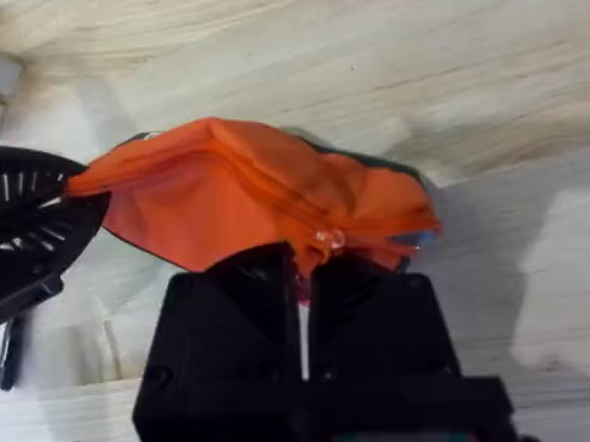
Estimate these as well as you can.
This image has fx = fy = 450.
The point at (338, 167) has a depth from the camera of 223 mm.
Measured point to point, the point at (11, 117) and the bag at (256, 198) are 280 mm apart.
The camera is separated from the bag at (256, 198) by 212 mm.
The point at (464, 311) lies at a distance from the point at (46, 157) of about 244 mm.
The camera is separated from the point at (464, 311) by 261 mm.
The point at (114, 273) appears at a camera distance of 341 mm.
The point at (23, 316) appears at a camera distance of 370 mm.
The distance from the camera to the point at (296, 52) is 293 mm.
